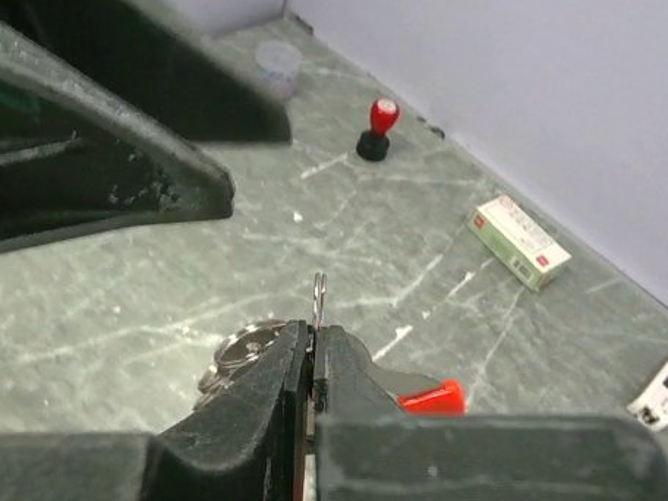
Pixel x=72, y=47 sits 17.2cm from the camera.
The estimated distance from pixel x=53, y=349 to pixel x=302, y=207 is 30.0cm.
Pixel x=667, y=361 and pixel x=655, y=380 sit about 3.7cm from each other.
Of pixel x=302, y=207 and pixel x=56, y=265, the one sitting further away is pixel x=302, y=207.
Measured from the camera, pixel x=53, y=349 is 50.1cm away.
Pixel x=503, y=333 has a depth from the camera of 61.6cm.
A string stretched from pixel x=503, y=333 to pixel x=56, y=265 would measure 45.9cm.
